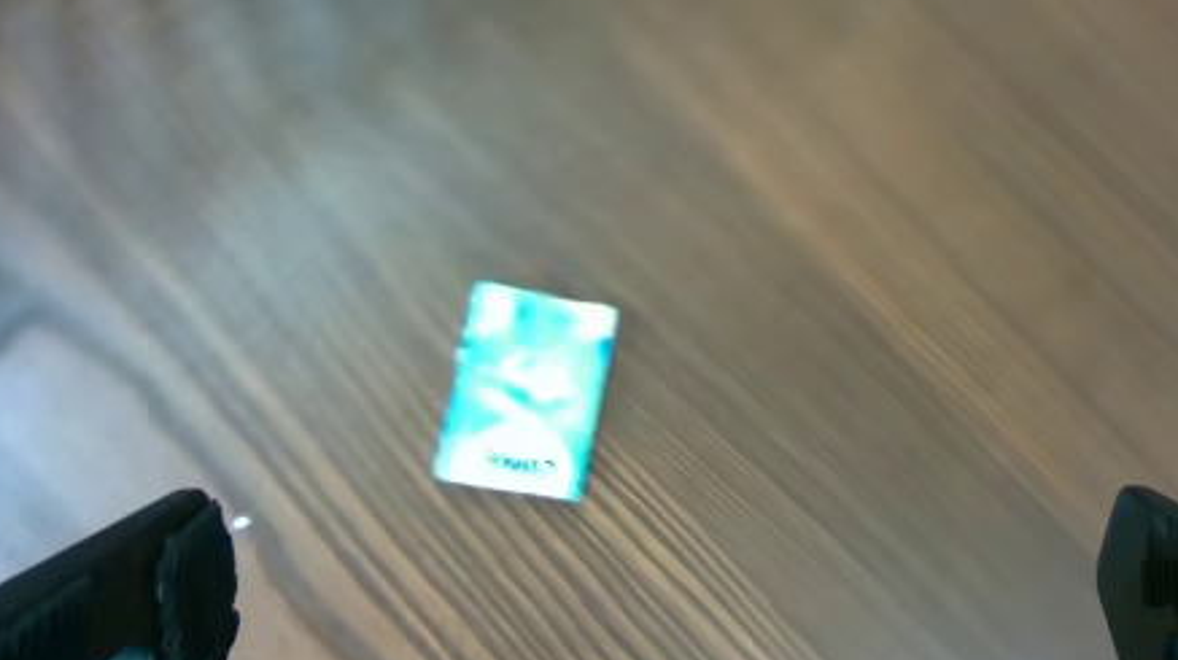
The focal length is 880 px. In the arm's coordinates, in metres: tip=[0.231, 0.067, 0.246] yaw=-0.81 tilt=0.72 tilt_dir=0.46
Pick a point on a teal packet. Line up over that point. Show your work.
Teal packet: at (524, 389)
Going straight down, the gripper lands at: (500, 458)
Offset right in the picture ≈ 0.008 m
Offset up in the picture ≈ 0.026 m
Picture right, in the arm's axes = (cos(yaw), sin(yaw)) = (cos(-0.81), sin(-0.81)) = (0.689, -0.724)
Picture up, in the arm's axes = (-sin(yaw), cos(yaw)) = (0.724, 0.689)
Move = offset right * picture right + offset up * picture up = 0.008 * (0.689, -0.724) + 0.026 * (0.724, 0.689) = (0.024, 0.012) m
Goal = tip + move = (0.231, 0.067) + (0.024, 0.012) = (0.255, 0.079) m
Length of the move = sqrt(0.024^2 + 0.012^2) = 0.027 m
Lined up before moving (within 0.02 m)? 0.027 >= 0.02, so no
